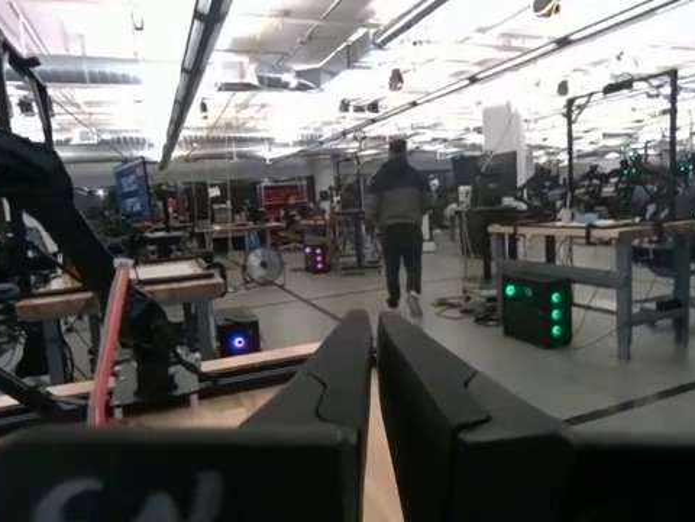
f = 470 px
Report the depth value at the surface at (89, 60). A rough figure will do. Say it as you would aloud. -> four hundred forty-three centimetres
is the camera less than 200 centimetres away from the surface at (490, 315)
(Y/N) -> N
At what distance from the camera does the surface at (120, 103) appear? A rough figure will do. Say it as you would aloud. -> four hundred eighty centimetres
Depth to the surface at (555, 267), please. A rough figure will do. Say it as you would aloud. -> three hundred thirty-one centimetres
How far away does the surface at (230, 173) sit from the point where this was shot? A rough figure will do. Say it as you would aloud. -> five hundred thirty-five centimetres
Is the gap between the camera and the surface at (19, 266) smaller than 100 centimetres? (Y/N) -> N
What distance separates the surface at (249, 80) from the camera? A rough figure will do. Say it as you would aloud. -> five hundred sixteen centimetres
